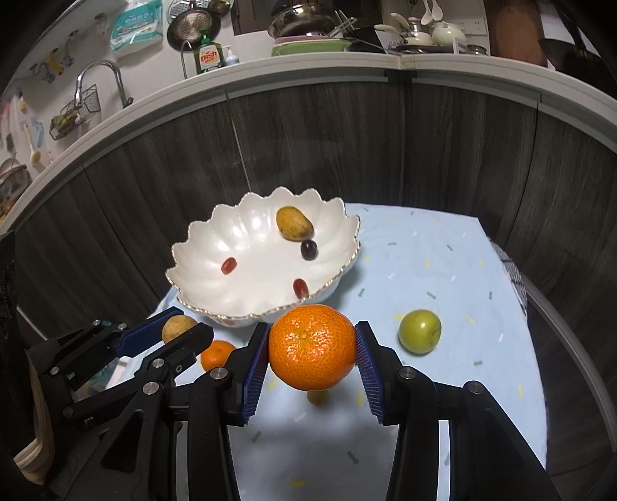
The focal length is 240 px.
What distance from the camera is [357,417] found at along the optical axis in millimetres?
196

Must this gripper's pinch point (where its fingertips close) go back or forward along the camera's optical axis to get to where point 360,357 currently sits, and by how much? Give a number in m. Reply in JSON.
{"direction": "back", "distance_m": 0.028}

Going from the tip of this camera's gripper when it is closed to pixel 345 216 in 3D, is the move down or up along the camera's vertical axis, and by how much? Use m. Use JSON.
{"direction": "up", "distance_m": 0.111}

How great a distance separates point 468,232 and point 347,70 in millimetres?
448

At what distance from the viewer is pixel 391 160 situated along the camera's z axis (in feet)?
1.979

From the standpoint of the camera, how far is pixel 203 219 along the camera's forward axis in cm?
55.0

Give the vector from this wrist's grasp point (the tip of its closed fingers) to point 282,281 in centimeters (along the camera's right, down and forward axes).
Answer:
(-4.3, -1.3, 21.0)

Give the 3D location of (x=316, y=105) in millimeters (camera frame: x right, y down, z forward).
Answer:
(10, -367, 457)

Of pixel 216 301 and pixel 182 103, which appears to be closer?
pixel 216 301

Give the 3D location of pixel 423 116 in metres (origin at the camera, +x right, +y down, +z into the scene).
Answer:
(0.276, -0.367, 0.457)

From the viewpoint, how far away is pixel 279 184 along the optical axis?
22.07 inches

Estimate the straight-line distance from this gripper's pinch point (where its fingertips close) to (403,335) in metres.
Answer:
0.145

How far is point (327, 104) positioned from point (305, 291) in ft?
1.442

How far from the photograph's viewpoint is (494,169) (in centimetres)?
33.0

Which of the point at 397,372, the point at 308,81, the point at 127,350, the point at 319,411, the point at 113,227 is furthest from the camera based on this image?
the point at 113,227

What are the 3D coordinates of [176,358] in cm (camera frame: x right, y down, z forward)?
(-7.5, 5.2, 11.0)

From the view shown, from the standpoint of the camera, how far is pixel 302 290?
0.304 m

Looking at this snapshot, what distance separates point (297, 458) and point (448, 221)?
45.1 cm

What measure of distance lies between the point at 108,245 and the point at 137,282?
15.4cm

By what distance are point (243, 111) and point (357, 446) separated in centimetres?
59.1

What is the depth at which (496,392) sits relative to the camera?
0.171m

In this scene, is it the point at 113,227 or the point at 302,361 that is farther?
the point at 113,227

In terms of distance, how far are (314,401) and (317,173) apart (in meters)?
0.518

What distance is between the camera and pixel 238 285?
1.126 ft

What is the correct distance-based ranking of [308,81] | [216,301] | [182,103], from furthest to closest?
[308,81] → [182,103] → [216,301]

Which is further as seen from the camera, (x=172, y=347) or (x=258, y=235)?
(x=258, y=235)

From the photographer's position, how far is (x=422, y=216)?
425 mm
